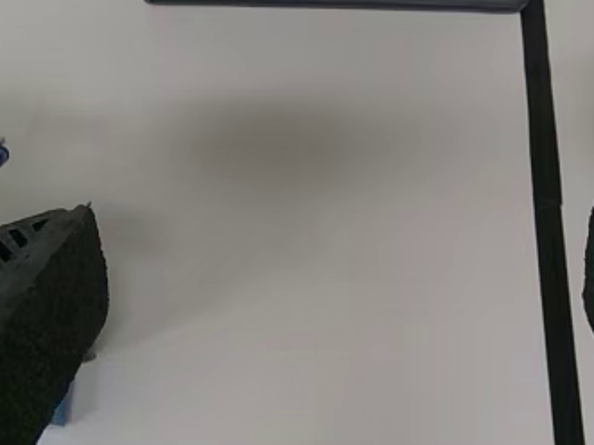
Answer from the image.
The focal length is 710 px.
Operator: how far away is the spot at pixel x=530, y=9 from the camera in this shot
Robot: about 51.8 cm
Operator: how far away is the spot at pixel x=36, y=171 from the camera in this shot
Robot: about 51.2 cm
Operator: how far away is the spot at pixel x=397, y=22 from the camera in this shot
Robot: about 52.5 cm
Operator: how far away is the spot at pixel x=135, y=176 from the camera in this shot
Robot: about 50.1 cm
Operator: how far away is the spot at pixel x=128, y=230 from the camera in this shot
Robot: about 48.6 cm
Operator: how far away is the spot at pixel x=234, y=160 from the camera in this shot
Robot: about 49.7 cm
